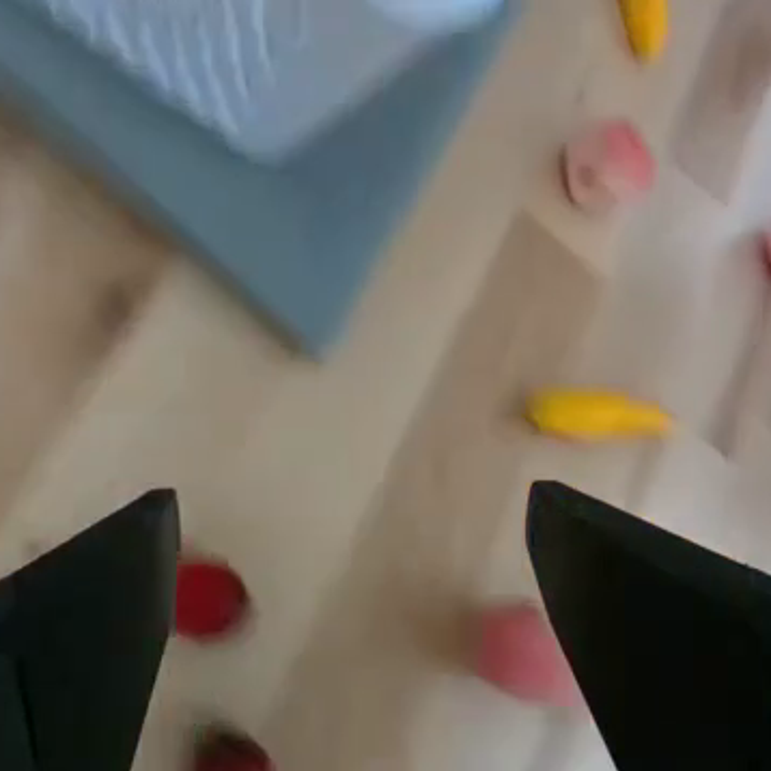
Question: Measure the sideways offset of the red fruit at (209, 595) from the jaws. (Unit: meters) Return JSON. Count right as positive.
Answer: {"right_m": -0.030}

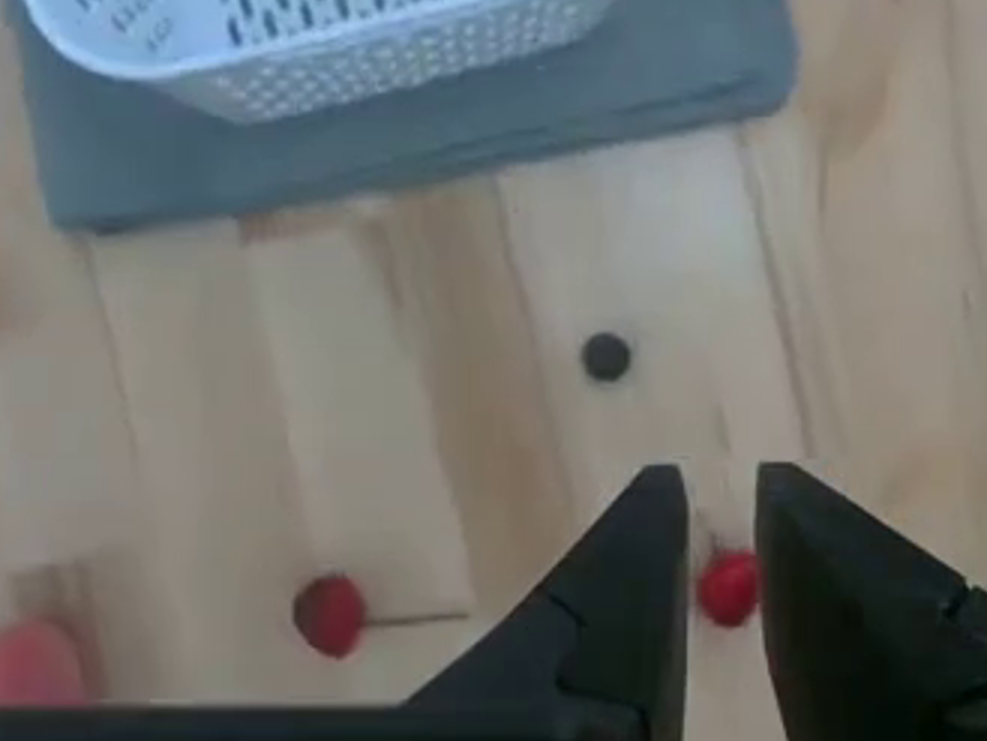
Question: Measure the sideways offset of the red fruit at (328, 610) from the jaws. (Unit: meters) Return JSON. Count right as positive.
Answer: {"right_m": -0.096}

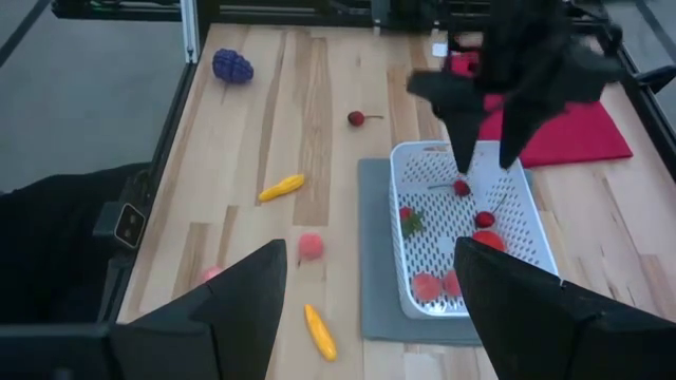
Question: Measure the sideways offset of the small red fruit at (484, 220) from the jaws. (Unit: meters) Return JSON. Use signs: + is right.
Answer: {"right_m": 0.169}

